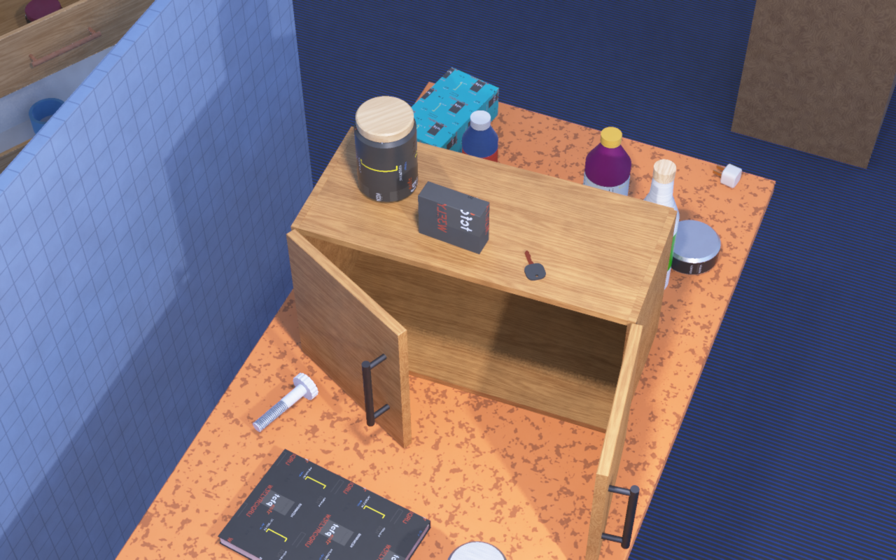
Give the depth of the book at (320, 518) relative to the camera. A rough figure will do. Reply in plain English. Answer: The distance between the lens and the book at (320, 518) is 183 centimetres.
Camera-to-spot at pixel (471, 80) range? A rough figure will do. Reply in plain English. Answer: The distance from the camera to the spot at pixel (471, 80) is 230 centimetres.
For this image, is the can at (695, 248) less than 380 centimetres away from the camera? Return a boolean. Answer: True
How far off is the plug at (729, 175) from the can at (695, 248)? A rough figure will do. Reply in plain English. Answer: Measured point to point, the can at (695, 248) and the plug at (729, 175) are 17 centimetres apart.
